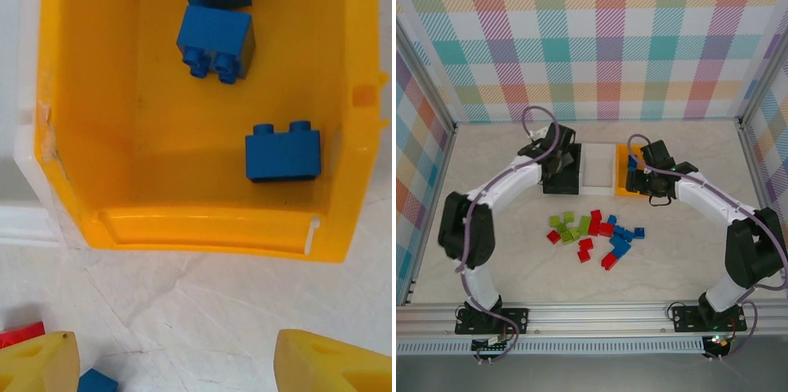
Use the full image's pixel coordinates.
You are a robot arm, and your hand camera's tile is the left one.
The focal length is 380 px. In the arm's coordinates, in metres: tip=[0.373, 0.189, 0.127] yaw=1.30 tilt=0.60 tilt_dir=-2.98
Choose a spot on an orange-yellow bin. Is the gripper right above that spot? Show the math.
Orange-yellow bin: pixel (156, 169)
Where the gripper would land: (233, 289)
Error right in the image ~ -0.040 m
Error up in the image ~ 0.066 m
Image right, in the arm's axes = (cos(yaw), sin(yaw)) = (cos(1.30), sin(1.30)) = (0.267, 0.964)
Image up, in the arm's axes = (-sin(yaw), cos(yaw)) = (-0.964, 0.267)
Move = error right * image right + error up * image up = -0.040 * (0.267, 0.964) + 0.066 * (-0.964, 0.267) = (-0.074, -0.021) m
New position = tip + move = (0.373, 0.189) + (-0.074, -0.021) = (0.299, 0.168) m
Distance to move = sqrt((-0.074)**2 + (-0.021)**2) = 0.077 m
Lined up (within 0.02 m)? 0.077 >= 0.02, so no
